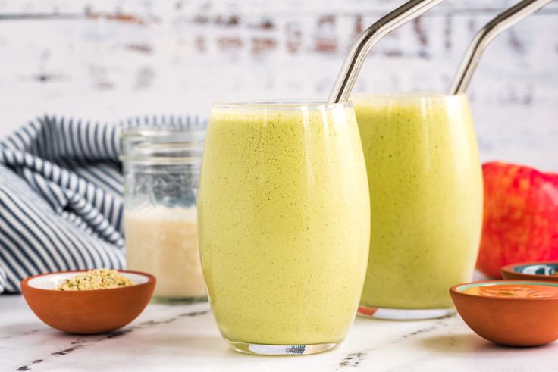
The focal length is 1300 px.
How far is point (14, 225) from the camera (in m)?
0.821
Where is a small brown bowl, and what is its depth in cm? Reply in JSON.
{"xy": [86, 302], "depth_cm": 68.4}
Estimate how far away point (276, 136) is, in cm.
63.1
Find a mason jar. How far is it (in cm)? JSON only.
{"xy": [164, 207], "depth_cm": 78.8}
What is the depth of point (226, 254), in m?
0.642
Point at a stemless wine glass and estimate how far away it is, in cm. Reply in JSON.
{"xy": [284, 225], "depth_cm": 62.9}
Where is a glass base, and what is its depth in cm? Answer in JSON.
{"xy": [280, 348], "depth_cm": 64.7}
